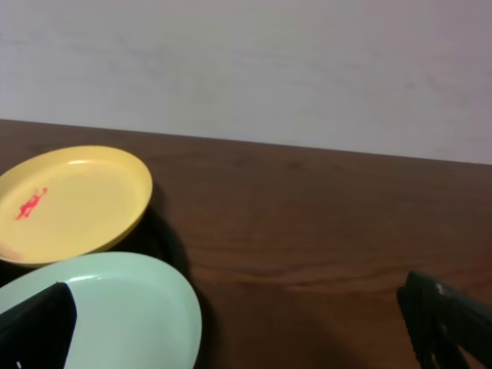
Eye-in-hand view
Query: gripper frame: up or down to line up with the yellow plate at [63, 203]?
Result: down
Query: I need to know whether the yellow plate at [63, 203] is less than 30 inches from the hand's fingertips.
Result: yes
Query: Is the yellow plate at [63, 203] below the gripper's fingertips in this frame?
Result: no
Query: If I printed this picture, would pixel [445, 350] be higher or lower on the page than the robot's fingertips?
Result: lower
